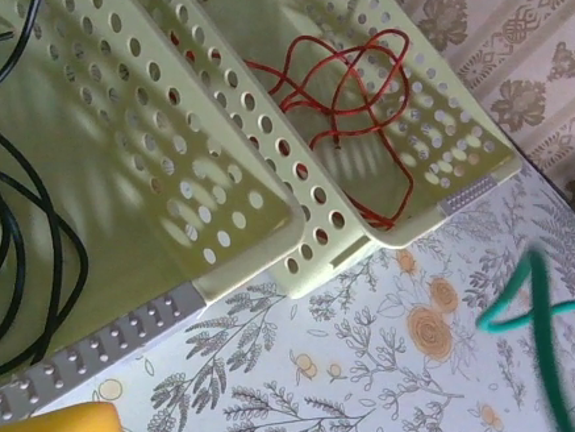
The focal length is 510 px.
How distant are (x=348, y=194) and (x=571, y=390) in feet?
0.790

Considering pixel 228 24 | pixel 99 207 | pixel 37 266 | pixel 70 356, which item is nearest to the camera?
pixel 70 356

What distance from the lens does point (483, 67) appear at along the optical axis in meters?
0.627

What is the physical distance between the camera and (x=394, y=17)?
1.342ft

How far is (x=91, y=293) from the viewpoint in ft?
0.776

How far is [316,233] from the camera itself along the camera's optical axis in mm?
259

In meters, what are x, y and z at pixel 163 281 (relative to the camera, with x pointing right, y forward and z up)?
(-0.060, 0.257, -0.032)

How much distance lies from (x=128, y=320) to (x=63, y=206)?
12.3 centimetres

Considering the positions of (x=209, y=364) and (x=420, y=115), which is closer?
(x=209, y=364)

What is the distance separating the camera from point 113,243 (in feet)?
0.838

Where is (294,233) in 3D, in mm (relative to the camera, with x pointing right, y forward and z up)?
(3, 204, -7)

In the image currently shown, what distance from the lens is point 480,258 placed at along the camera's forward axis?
0.419 meters

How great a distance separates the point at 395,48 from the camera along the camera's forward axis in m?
0.421

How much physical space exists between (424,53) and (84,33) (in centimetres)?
24.9

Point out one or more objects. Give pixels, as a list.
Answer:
- black cable (5, 225)

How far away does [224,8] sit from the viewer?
42.0 centimetres

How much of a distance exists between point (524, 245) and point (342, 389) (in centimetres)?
28.5

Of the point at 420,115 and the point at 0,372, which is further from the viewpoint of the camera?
the point at 420,115
